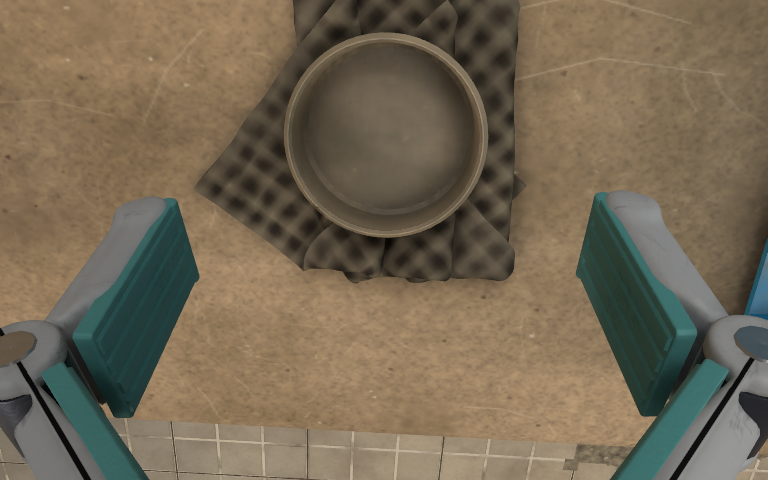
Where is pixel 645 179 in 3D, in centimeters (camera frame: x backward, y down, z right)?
(-26.4, -2.9, 12.4)

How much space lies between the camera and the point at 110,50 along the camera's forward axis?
0.806ft

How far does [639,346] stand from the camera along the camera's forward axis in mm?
107

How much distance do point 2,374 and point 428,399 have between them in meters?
0.254

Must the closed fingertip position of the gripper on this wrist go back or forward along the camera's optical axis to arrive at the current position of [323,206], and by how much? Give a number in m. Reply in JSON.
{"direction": "forward", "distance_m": 0.097}

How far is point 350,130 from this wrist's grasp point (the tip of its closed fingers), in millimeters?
120

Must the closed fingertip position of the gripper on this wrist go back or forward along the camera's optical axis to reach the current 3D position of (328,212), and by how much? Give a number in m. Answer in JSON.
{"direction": "forward", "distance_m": 0.097}

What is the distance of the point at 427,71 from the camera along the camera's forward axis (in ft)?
0.773

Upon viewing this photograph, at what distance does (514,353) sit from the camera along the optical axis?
0.303 m

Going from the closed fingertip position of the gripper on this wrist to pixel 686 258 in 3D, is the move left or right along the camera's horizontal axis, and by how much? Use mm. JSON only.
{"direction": "right", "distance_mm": 59}

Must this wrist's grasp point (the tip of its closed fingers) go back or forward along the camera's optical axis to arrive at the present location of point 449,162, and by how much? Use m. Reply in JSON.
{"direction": "forward", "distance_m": 0.112}

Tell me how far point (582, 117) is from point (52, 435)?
0.236 meters

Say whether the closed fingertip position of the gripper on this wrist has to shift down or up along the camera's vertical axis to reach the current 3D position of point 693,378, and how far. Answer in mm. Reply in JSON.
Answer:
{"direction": "down", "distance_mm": 23}

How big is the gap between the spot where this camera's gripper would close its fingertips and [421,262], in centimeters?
12.4

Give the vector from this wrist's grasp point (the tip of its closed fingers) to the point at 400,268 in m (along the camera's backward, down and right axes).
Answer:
(-0.126, 0.015, 0.008)

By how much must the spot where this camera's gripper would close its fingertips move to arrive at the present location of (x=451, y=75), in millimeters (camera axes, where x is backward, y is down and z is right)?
(-99, -68, 28)

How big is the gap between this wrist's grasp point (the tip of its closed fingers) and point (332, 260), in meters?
0.127

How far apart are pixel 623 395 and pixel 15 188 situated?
1.105ft

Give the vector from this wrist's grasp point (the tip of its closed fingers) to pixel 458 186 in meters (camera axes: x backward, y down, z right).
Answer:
(-0.103, -0.022, 0.032)

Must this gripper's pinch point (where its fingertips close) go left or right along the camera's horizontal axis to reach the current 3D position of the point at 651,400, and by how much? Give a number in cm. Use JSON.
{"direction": "right", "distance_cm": 5.0}
